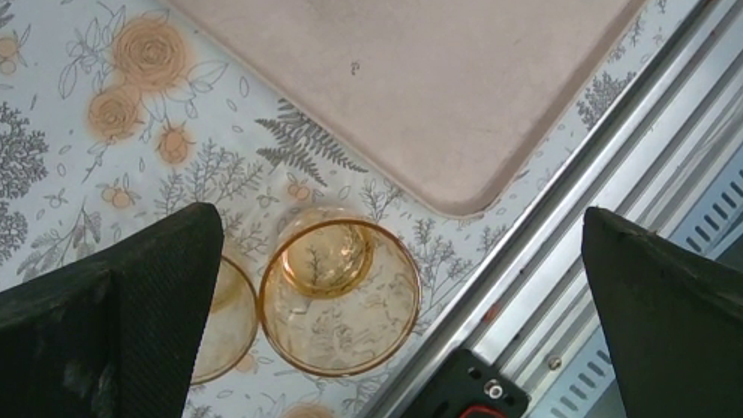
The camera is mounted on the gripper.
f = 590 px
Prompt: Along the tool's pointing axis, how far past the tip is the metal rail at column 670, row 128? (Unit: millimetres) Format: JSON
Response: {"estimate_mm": 208}

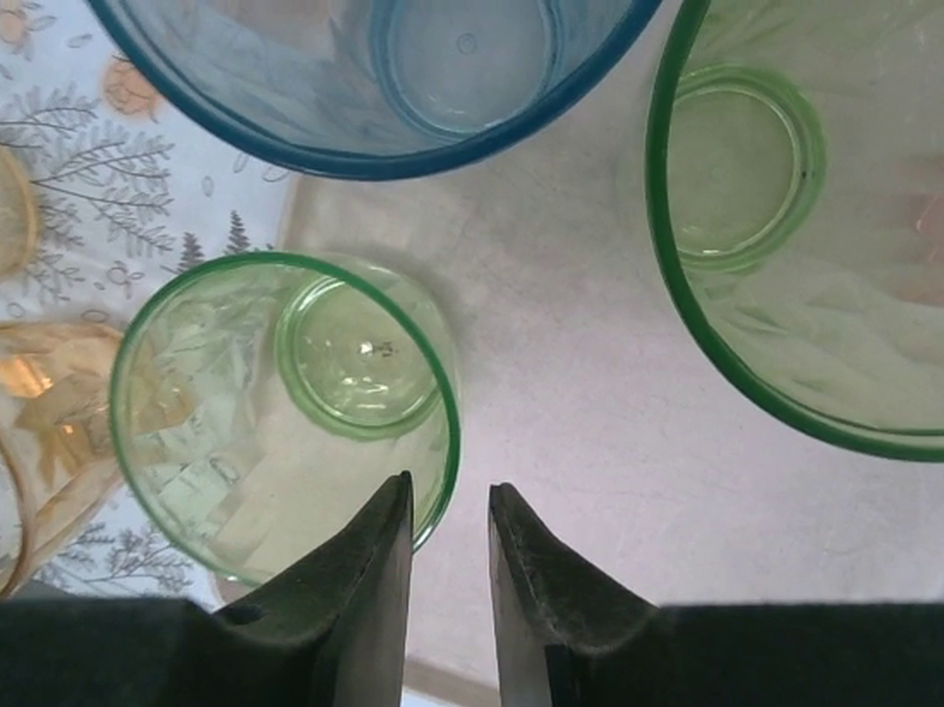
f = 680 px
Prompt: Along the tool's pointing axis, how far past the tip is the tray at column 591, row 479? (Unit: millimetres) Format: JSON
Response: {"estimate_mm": 58}

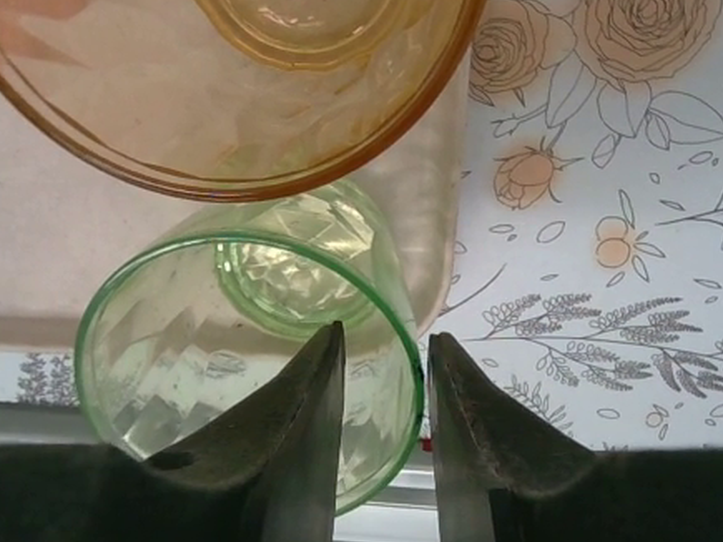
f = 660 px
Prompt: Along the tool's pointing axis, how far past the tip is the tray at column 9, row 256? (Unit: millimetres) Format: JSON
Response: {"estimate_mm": 55}

